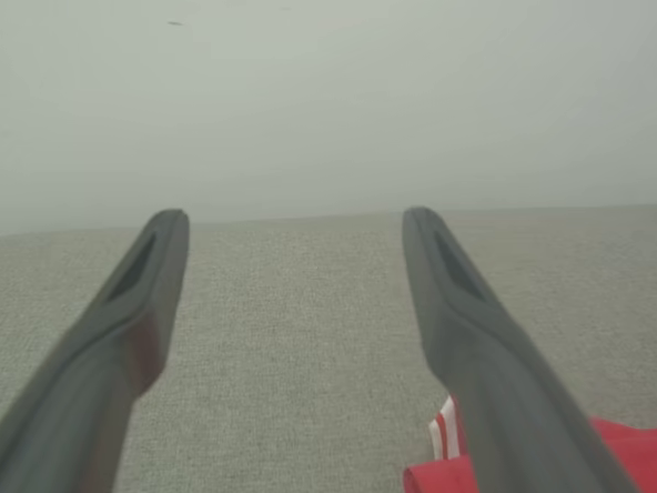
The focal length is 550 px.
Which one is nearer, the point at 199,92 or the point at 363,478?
the point at 363,478

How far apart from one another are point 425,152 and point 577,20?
0.226 m

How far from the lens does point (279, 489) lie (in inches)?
10.25

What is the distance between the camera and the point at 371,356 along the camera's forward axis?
332mm

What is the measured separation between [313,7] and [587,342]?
0.421 metres

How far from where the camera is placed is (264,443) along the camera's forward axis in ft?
0.921

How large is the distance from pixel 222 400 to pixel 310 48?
1.351 ft

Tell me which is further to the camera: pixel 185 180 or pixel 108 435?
pixel 185 180

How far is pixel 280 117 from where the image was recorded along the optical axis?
24.35 inches

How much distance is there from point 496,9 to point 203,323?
1.533ft

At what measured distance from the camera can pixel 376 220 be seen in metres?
0.504

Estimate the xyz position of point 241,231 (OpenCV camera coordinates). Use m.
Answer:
(-0.077, -0.014, 0.489)

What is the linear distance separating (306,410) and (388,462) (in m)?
0.051

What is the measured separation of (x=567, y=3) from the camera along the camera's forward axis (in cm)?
58.8

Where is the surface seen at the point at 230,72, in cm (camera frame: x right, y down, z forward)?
(-10.8, -19.3, 58.7)

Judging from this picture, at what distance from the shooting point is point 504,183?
69.3 centimetres

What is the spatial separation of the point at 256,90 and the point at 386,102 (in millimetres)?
151

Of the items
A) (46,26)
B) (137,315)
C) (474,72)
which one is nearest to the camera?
(137,315)

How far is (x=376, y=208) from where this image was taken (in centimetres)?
68.9

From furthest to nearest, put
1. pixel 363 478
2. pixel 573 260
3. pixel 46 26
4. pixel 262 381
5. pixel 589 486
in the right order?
pixel 46 26 > pixel 573 260 > pixel 262 381 > pixel 363 478 > pixel 589 486

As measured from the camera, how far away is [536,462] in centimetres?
6.4

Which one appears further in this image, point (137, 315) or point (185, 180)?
point (185, 180)

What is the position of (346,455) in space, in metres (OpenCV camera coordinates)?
(0.009, 0.100, 0.274)
